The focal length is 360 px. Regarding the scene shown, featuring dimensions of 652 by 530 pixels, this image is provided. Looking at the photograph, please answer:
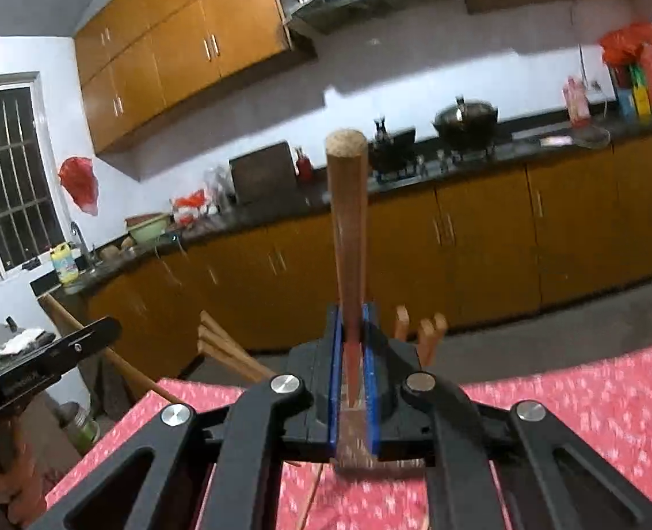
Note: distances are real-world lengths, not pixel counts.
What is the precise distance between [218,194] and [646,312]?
96.03 inches

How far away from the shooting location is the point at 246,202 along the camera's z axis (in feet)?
7.098

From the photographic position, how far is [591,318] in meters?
1.250

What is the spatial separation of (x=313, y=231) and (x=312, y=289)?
0.291 metres

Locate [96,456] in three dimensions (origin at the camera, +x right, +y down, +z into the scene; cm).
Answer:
(-43.6, 37.4, 49.5)

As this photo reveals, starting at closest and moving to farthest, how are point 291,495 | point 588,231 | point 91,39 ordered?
point 291,495 → point 588,231 → point 91,39

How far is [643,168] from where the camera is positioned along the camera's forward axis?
0.996m

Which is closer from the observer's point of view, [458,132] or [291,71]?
[458,132]

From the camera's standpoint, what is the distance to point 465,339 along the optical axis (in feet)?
5.041

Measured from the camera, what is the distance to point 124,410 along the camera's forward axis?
1.594m

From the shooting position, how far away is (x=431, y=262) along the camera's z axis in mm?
1454

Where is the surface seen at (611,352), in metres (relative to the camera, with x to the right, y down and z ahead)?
(1.092, 0.384, 1.025)

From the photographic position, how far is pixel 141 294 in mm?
1746

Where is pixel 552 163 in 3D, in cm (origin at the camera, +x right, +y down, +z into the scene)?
(88.1, -37.5, 113.7)

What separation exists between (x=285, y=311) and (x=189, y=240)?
0.626m

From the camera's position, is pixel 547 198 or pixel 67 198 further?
pixel 67 198

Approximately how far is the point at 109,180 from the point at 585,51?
3.208 metres

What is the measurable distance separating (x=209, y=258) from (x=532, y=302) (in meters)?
1.582

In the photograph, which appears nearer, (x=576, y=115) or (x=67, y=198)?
(x=576, y=115)

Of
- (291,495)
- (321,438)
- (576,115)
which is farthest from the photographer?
(576,115)

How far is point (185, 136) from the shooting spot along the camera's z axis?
2.212 m

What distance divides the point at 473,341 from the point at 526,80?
4.516 ft

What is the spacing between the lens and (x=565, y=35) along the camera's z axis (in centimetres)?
129.1
